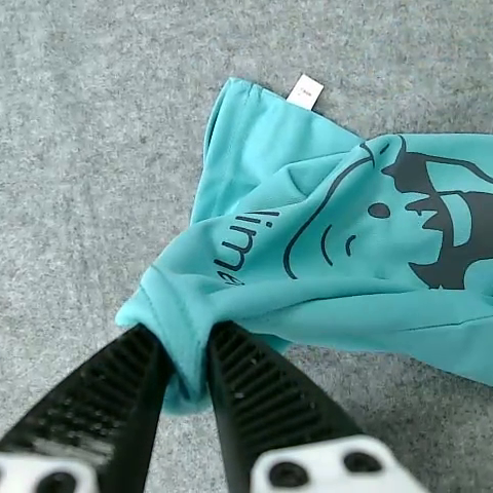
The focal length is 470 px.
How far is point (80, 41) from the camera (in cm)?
28.5
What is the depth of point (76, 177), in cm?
27.6
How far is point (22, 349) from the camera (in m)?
0.272
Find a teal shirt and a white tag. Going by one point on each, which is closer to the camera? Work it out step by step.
Teal shirt: at (375, 257), depth ≈ 22.2 cm
White tag: at (307, 90), depth ≈ 26.1 cm
Comparison: 22.2 < 26.1
Answer: teal shirt
